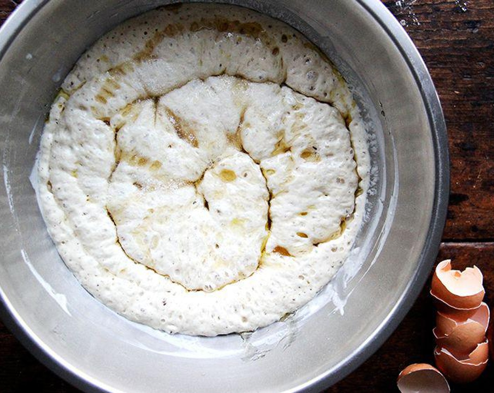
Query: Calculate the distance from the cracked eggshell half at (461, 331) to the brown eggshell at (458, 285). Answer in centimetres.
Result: The distance is about 3.6 centimeters.
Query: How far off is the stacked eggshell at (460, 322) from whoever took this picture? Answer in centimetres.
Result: 71.0 centimeters or so.
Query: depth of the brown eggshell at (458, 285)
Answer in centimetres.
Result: I'd say 70.9 centimeters.
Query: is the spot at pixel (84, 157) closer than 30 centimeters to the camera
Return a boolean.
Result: false
